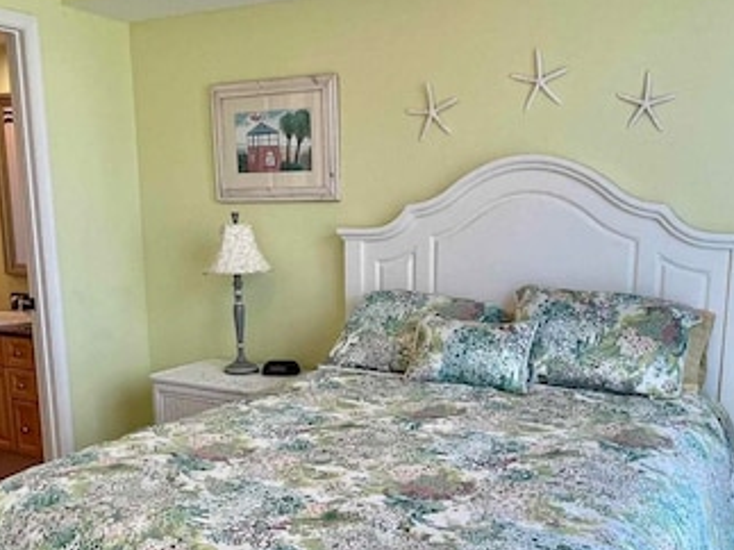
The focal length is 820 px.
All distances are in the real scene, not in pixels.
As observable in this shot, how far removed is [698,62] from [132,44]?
8.56 ft

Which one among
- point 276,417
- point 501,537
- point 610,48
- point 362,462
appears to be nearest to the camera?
point 501,537

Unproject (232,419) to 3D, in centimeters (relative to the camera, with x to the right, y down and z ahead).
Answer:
(-40, 43, 242)

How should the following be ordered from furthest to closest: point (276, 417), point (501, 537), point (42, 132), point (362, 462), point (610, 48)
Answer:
1. point (42, 132)
2. point (610, 48)
3. point (276, 417)
4. point (362, 462)
5. point (501, 537)

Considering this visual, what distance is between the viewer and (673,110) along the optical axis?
2915 millimetres

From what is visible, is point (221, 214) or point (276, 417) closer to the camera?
point (276, 417)

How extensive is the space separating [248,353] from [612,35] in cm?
212

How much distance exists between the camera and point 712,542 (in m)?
1.92

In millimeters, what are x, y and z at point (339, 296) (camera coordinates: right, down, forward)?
(-121, 105, 3702)

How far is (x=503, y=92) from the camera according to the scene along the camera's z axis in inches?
127

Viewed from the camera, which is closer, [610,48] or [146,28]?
[610,48]

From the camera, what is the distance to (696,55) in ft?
9.42

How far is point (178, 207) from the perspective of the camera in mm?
4095

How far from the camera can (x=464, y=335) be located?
2.81 m

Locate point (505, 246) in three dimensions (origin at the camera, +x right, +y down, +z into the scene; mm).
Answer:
(537, -103, 3194)

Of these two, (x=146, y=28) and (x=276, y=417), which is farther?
(x=146, y=28)

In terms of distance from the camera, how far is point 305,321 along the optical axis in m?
3.80

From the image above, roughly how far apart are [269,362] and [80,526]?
206 centimetres

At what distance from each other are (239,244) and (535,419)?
5.60 feet

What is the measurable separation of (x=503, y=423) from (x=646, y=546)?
80 cm

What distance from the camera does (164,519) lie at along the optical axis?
161 cm

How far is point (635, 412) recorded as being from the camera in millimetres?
2416

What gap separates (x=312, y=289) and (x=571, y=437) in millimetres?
1826
